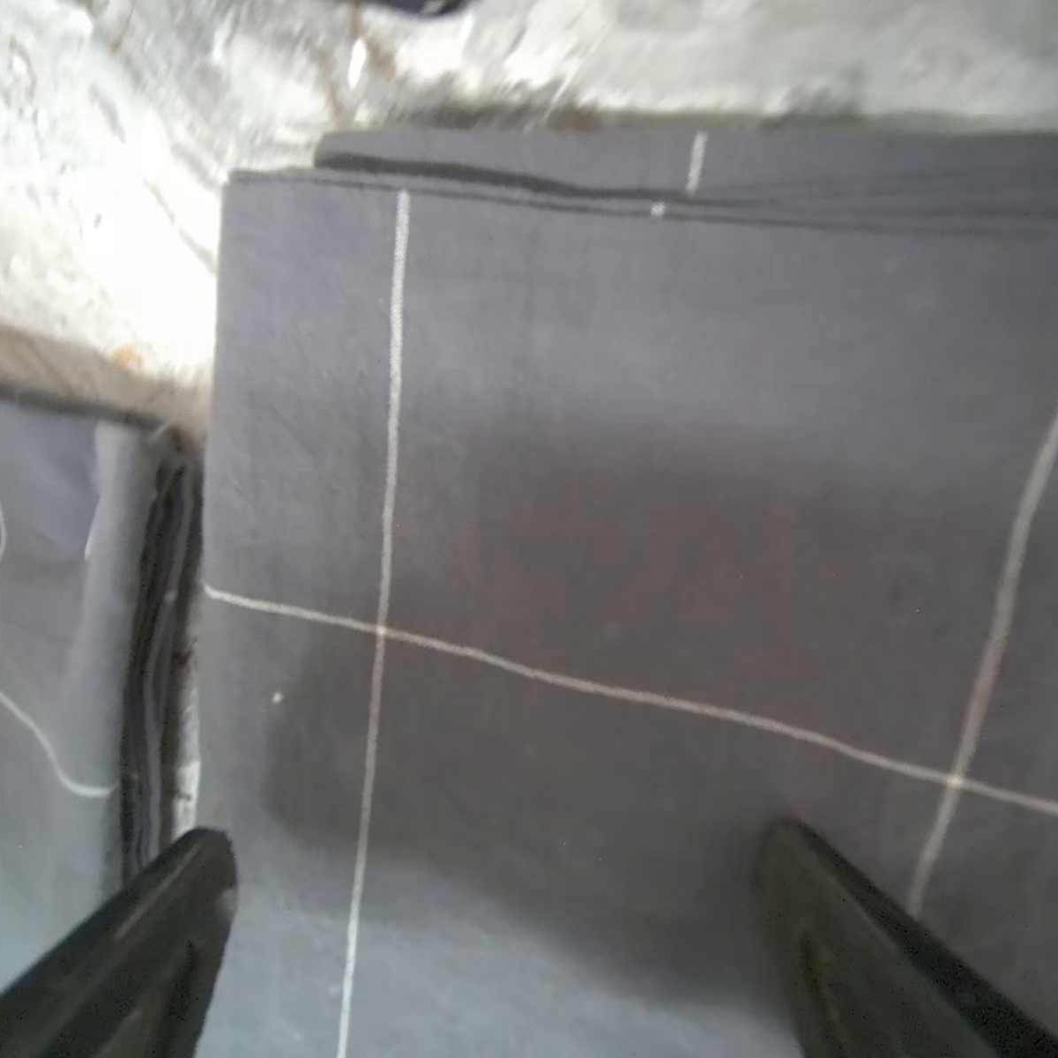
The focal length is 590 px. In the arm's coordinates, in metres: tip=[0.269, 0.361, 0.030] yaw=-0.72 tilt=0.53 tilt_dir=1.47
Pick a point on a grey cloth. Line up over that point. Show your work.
Grey cloth: pixel (727, 509)
Where the gripper would land: (530, 838)
Error right in the picture ≈ 0.030 m
Error up in the picture ≈ 0.053 m
Picture right, in the arm's axes = (cos(yaw), sin(yaw)) = (cos(-0.72), sin(-0.72)) = (0.752, -0.659)
Picture up, in the arm's axes = (-sin(yaw), cos(yaw)) = (0.659, 0.752)
Move = error right × picture right + error up × picture up = 0.030 × (0.752, -0.659) + 0.053 × (0.659, 0.752) = (0.057, 0.020) m
Target = tip + move = (0.269, 0.361) + (0.057, 0.020) = (0.326, 0.381) m
Length of the move = √(0.057² + 0.020²) = 0.060 m
Lined up already (within 0.02 m)? 0.060 ≥ 0.02, so no
